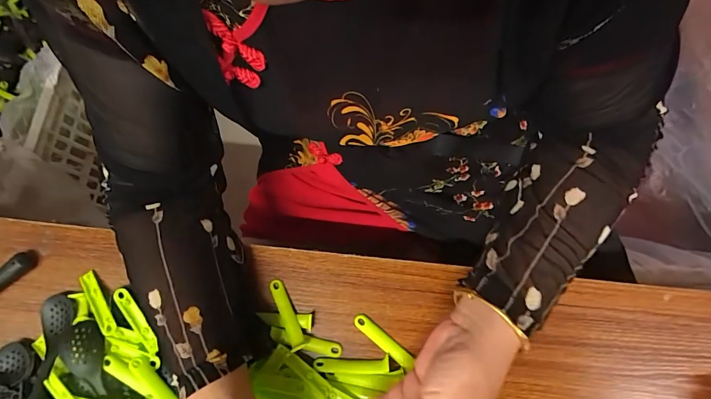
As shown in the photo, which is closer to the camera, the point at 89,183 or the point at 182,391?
the point at 182,391

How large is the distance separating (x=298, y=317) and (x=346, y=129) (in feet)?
0.66

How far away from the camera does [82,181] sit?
2.889 ft

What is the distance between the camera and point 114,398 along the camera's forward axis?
36.6cm

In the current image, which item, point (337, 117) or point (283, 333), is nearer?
point (337, 117)

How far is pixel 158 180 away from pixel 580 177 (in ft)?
1.20

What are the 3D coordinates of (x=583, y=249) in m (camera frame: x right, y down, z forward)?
(0.180, 0.039, 0.300)

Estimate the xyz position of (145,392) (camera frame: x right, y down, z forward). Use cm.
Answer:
(-20.6, 19.0, 37.2)

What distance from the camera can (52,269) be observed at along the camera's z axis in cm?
41.4

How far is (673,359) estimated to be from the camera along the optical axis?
390mm

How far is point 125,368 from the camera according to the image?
1.254 ft

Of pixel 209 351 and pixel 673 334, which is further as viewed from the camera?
pixel 673 334

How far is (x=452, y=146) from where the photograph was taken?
1.384 ft

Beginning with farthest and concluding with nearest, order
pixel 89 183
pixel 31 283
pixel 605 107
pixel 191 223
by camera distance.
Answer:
pixel 89 183 → pixel 31 283 → pixel 191 223 → pixel 605 107

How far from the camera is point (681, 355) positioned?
1.278 ft

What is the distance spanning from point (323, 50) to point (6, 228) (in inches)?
16.53

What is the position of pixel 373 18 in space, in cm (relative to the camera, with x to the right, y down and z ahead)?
(1.2, -11.9, 24.8)

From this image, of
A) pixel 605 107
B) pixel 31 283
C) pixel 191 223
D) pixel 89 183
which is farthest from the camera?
pixel 89 183

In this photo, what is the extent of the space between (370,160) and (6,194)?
0.72m

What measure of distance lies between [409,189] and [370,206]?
0.06 metres

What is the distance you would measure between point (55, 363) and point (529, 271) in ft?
1.51

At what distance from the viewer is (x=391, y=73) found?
0.28m

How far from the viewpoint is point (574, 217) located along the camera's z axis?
0.987 feet
